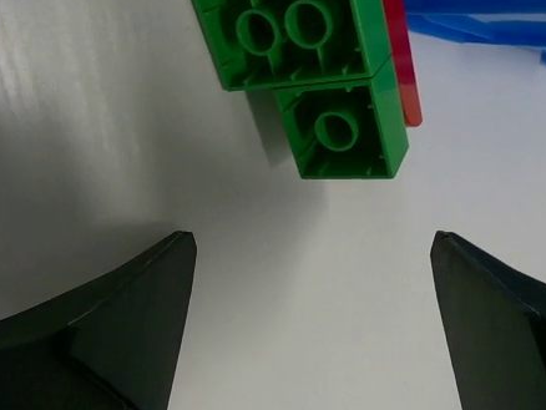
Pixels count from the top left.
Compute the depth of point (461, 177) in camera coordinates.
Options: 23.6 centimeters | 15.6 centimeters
23.6 centimeters
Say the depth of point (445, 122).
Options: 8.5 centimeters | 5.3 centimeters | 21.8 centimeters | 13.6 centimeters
21.8 centimeters
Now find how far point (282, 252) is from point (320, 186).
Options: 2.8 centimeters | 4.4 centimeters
2.8 centimeters
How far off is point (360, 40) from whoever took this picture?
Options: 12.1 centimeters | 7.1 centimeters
12.1 centimeters
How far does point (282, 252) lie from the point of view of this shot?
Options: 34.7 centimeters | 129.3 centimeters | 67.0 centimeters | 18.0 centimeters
18.0 centimeters
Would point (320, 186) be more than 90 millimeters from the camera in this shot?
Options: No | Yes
Yes
